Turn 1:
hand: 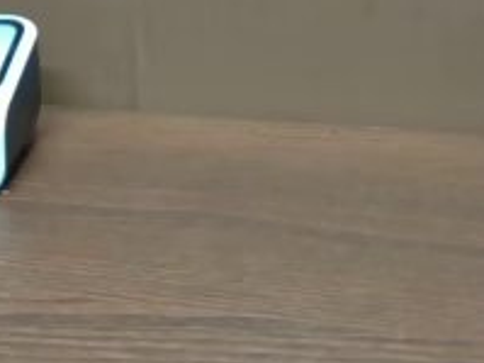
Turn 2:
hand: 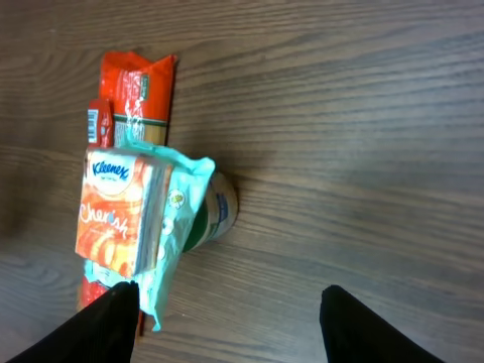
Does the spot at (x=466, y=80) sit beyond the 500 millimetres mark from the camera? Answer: no
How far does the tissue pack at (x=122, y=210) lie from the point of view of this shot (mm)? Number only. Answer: 198
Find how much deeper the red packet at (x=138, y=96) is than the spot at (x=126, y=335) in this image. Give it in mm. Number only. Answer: 219
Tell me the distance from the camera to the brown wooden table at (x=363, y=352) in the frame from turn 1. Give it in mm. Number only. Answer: 390
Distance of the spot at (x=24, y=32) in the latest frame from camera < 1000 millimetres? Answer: yes
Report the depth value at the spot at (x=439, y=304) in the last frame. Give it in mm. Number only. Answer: 248
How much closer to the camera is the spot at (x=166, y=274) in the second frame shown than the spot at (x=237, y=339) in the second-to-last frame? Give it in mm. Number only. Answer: 170
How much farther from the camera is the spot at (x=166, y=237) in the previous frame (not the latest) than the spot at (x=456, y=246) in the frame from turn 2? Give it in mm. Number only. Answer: 234
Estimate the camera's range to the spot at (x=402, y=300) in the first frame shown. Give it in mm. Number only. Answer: 430
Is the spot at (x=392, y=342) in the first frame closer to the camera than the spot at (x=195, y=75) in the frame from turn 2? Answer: no
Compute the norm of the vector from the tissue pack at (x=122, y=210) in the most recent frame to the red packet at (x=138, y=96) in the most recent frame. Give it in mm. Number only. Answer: 149
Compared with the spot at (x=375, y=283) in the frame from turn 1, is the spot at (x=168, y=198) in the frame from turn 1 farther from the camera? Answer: yes
